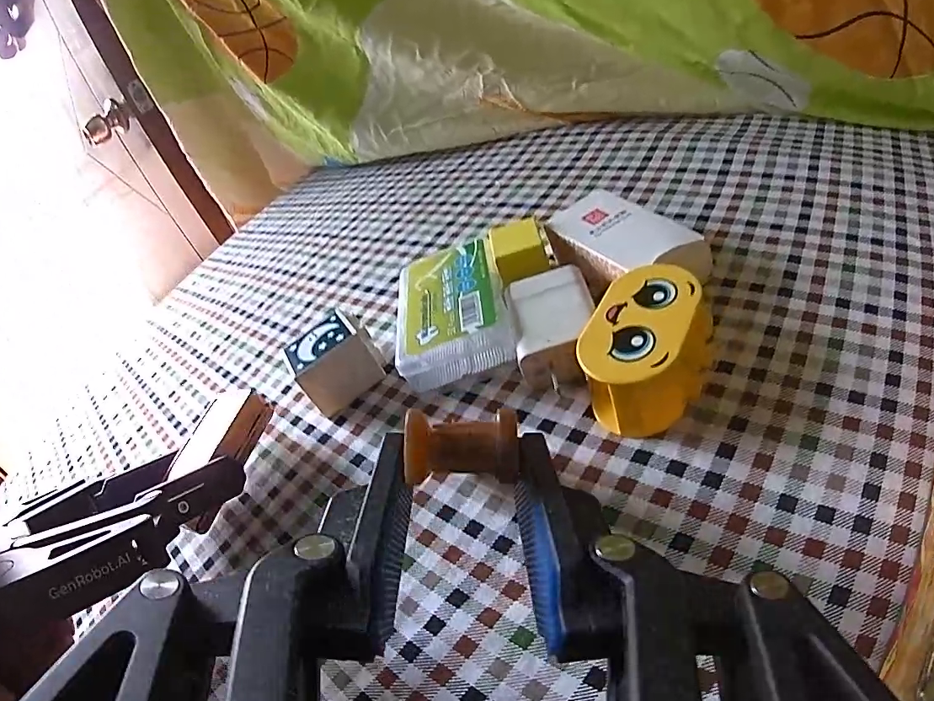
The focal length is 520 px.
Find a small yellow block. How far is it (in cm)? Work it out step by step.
Pixel: (519, 251)
Edges: (493, 259), (547, 239)
Span in the image = √((547 − 493)² + (259 − 239)²) = 58 px
Physical span ≈ 2.7 cm
Distance = focal length × physical span / span in the image = 520 × 2.7 / 58 = 24.2 cm
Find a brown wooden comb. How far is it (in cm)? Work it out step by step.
Pixel: (460, 445)
Edges: (403, 448), (518, 444)
Span in the image = √((518 − 403)² + (448 − 444)²) = 115 px
Physical span ≈ 2.7 cm
Distance = focal length × physical span / span in the image = 520 × 2.7 / 115 = 12.2 cm
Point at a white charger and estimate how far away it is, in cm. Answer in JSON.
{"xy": [551, 315], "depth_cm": 21.1}
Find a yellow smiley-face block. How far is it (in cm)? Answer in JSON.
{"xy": [642, 349], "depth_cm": 16.6}
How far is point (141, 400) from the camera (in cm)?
34.5
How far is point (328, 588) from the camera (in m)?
0.072
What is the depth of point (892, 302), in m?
0.162
